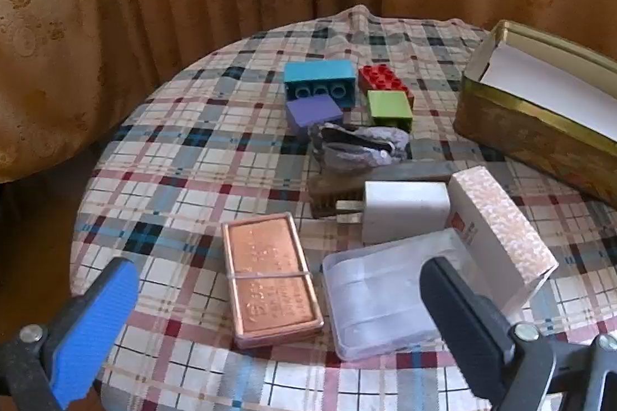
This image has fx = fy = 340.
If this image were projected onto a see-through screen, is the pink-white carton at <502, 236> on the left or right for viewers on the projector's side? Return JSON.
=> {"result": "right"}
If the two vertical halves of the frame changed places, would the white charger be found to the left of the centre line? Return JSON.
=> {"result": "yes"}
